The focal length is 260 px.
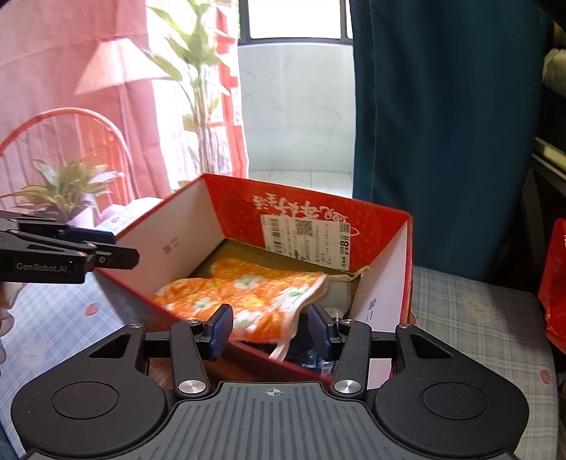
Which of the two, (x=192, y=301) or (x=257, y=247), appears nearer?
(x=192, y=301)

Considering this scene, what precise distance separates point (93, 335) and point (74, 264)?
0.255 meters

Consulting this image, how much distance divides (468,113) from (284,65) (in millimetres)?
1700

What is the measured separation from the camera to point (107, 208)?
572 mm

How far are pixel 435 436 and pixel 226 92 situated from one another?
0.985 m

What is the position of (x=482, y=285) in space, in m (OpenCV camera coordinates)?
(0.375, 0.066, 0.354)

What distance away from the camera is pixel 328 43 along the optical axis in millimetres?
1412

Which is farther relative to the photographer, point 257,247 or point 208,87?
point 208,87

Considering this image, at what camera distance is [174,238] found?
35.1cm

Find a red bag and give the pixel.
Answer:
(555, 287)

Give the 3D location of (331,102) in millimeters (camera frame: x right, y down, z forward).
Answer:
(432, -1031, 1641)

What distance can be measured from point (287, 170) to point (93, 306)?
6.050 ft

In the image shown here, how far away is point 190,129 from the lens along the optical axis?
738 mm

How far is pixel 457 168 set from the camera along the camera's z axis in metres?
0.295

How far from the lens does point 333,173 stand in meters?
1.919

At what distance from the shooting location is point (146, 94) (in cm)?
55.1

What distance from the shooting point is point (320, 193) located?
32.5 cm

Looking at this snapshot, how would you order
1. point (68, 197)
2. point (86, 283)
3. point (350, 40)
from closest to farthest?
point (86, 283), point (68, 197), point (350, 40)
